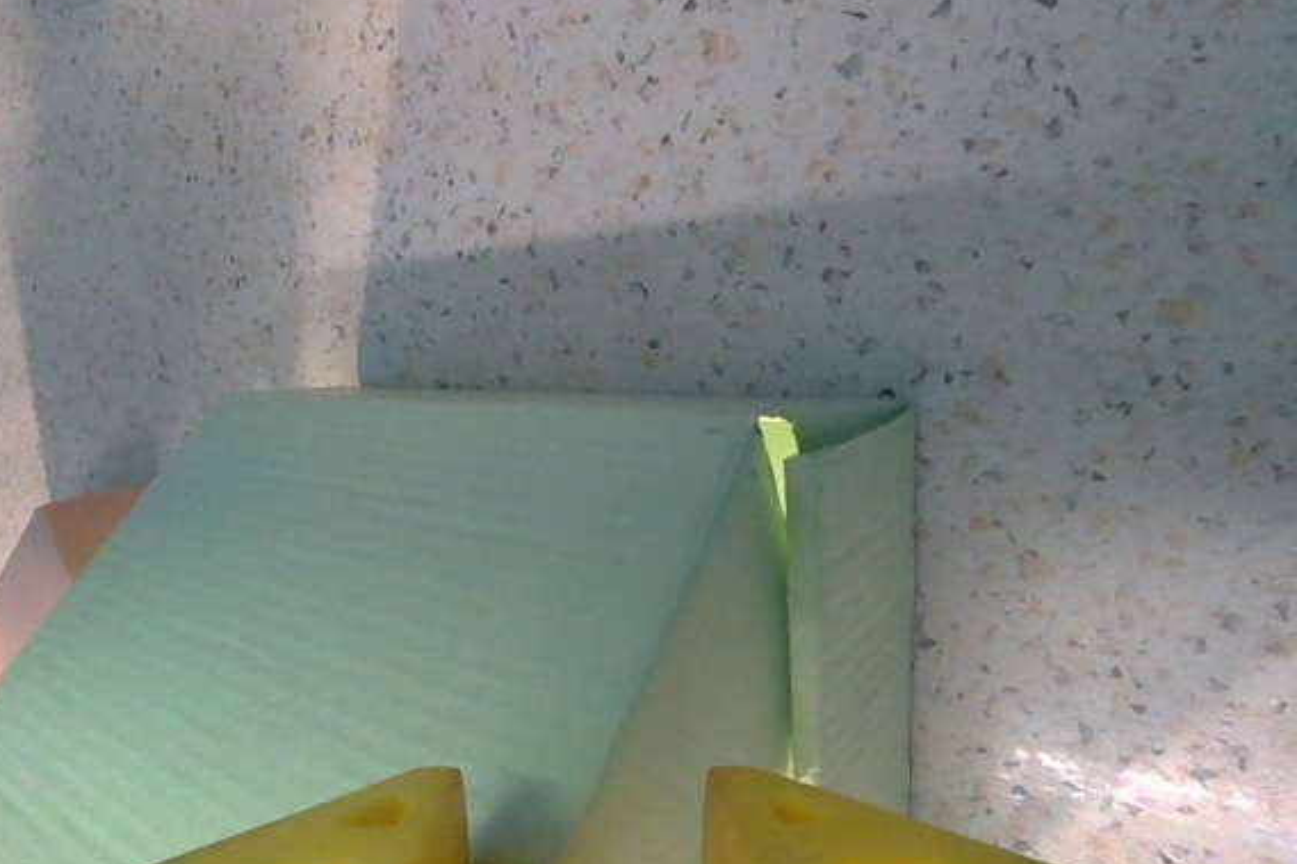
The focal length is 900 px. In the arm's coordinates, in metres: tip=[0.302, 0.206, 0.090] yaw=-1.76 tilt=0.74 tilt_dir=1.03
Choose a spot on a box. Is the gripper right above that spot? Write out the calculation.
Box: pixel (409, 609)
Going straight down, the gripper lands at: (596, 806)
Gap right in the picture ≈ -0.042 m
Gap up in the picture ≈ 0.008 m
Picture right, in the arm's axes = (cos(yaw), sin(yaw)) = (cos(-1.76), sin(-1.76)) = (-0.188, -0.982)
Picture up, in the arm's axes = (-sin(yaw), cos(yaw)) = (0.982, -0.188)
Move = gap right × picture right + gap up × picture up = -0.042 × (-0.188, -0.982) + 0.008 × (0.982, -0.188) = (0.016, 0.040) m
Goal = tip + move = (0.302, 0.206) + (0.016, 0.040) = (0.318, 0.246) m
Length of the move = √(0.016² + 0.040²) = 0.043 m
Lined up (within 0.02 m)? 0.043 ≥ 0.02, so no
